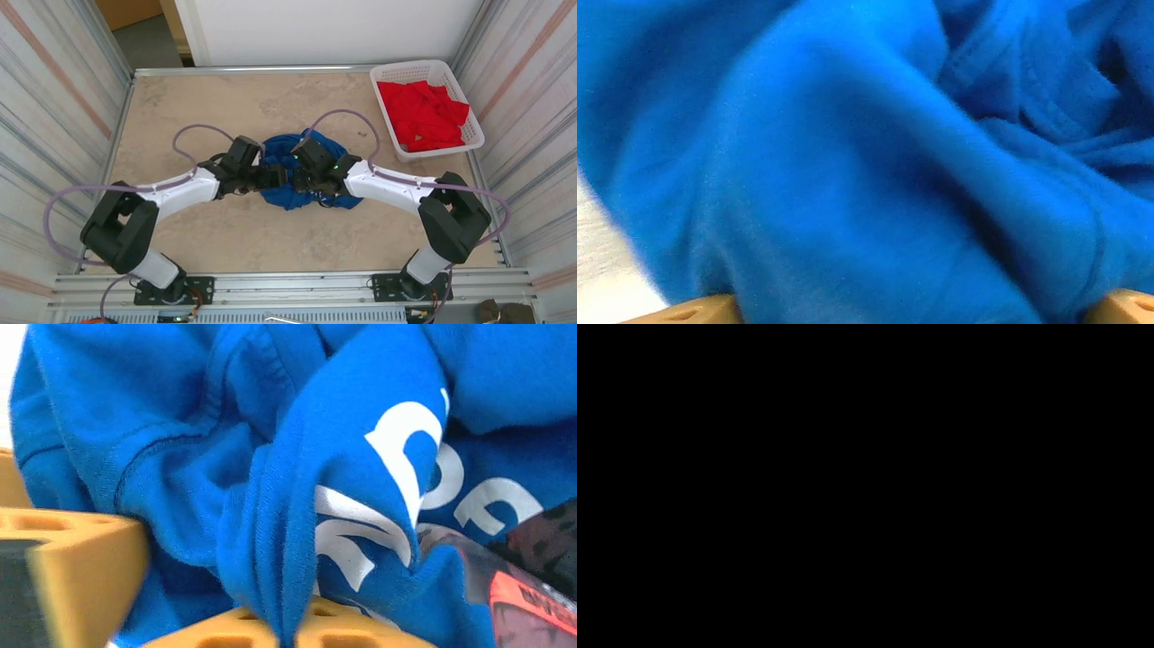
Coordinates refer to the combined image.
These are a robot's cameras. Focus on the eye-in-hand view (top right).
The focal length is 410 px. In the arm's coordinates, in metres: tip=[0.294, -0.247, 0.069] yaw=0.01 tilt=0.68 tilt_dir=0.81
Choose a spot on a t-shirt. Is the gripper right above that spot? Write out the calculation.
T-shirt: pixel (839, 224)
Going straight down, the gripper lands at: (912, 308)
Gap right in the image ≈ -0.022 m
Gap up in the image ≈ 0.022 m
Image right, in the arm's axes = (cos(yaw), sin(yaw)) = (cos(0.01), sin(0.01)) = (1.000, 0.010)
Image up, in the arm's axes = (-sin(yaw), cos(yaw)) = (-0.010, 1.000)
Move = gap right × image right + gap up × image up = -0.022 × (1.000, 0.010) + 0.022 × (-0.010, 1.000) = (-0.022, 0.022) m
New position = tip + move = (0.294, -0.247) + (-0.022, 0.022) = (0.272, -0.225) m
Length of the move = √((-0.022)² + 0.022²) = 0.031 m
Lined up (within 0.02 m)? 0.031 ≥ 0.02, so no
